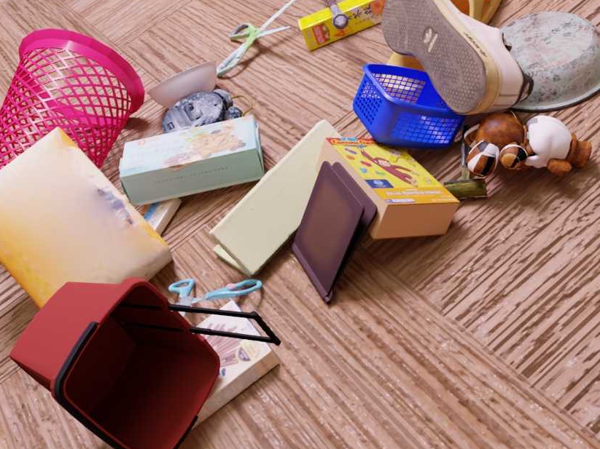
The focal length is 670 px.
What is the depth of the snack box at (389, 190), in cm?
68.8
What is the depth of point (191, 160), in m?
0.802
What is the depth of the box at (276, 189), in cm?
74.7
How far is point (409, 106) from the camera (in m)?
0.712
